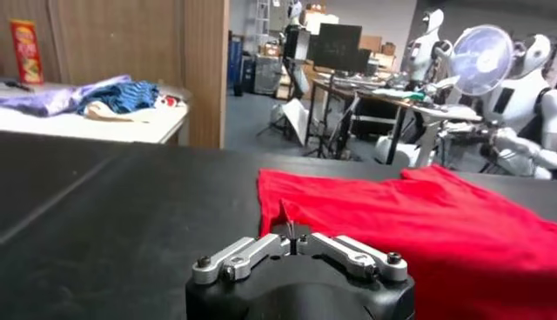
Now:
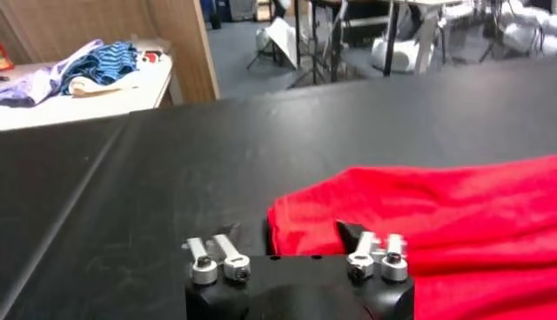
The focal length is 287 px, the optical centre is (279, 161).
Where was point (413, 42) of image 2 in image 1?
[415, 146]
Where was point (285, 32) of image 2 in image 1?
[298, 111]
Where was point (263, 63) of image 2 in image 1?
[273, 134]
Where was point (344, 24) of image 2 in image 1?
[354, 117]
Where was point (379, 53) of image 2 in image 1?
[382, 148]
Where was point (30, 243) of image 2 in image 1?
out of view
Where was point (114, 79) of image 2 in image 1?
[129, 111]
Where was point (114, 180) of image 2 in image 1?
[93, 198]
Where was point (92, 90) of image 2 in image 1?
[105, 115]
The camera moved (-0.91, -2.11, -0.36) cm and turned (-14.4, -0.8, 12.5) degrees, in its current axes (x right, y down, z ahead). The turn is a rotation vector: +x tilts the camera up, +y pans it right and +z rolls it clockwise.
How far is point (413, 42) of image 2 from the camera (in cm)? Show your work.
Same point in image 1: (415, 146)
Lens distortion: small
Without the rotation = (415, 146) rotated by (14.4, 0.8, -12.5) degrees = (413, 39)
Disparity in y = 39 - 42 = -3 px, too small to triangulate
Depth ~ 267.8 cm
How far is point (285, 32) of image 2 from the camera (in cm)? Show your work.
Same point in image 1: (298, 111)
Lens distortion: small
Without the rotation = (298, 111) rotated by (14.4, 0.8, -12.5) degrees = (283, 28)
Disparity in y = 28 - 32 = -4 px, too small to triangulate
Depth ~ 310.8 cm
